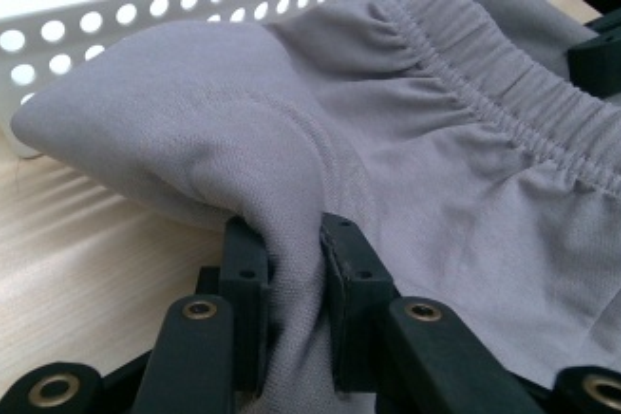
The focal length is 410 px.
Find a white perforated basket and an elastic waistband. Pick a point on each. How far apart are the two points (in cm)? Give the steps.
White perforated basket: at (23, 40), depth ≈ 14.5 cm
Elastic waistband: at (580, 133), depth ≈ 15.3 cm
Difference across the image ≈ 20.7 cm
Depth difference = 15.3 - 14.5 = 0.8 cm
Straight-line distance = √(difference across the image² + depth difference²) = √(20.7² + 0.8²) = 20.7 cm
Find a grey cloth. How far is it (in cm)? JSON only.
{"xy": [367, 111], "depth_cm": 17.6}
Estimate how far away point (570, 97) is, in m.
0.16
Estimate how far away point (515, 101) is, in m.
0.16
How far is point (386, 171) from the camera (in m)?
0.17
